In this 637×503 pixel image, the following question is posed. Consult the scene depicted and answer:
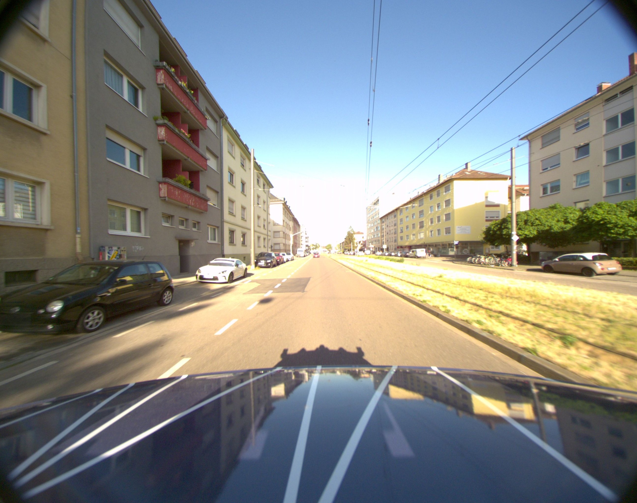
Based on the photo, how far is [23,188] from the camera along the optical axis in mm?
7014

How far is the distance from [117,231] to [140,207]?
1547 mm

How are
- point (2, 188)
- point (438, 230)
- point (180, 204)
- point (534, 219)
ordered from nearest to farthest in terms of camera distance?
point (2, 188) < point (180, 204) < point (534, 219) < point (438, 230)

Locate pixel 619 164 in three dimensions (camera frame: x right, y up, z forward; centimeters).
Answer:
(2590, 774, 1933)

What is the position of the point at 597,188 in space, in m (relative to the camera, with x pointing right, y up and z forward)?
(25.83, 6.13, 20.77)

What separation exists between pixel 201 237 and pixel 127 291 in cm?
1230

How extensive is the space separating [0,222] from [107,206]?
3.39m

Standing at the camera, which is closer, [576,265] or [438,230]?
[576,265]

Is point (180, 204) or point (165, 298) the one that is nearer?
point (165, 298)

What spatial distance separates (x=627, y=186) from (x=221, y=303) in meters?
34.9

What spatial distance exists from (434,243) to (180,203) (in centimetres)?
5018

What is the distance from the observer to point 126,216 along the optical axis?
10.7 m

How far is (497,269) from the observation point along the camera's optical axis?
19.2m

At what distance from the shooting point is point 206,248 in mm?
17600

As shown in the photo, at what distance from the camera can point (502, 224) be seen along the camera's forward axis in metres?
23.2

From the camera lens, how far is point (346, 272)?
15.9 metres

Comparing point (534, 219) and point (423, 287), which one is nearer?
point (423, 287)

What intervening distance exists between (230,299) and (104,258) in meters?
5.45

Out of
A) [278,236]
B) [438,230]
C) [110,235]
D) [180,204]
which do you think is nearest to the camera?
[110,235]

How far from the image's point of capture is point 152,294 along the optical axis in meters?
6.51

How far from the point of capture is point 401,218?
70.3 m

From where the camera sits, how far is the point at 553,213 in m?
21.2

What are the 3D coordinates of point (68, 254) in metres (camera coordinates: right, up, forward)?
(-9.06, -0.02, 8.07)
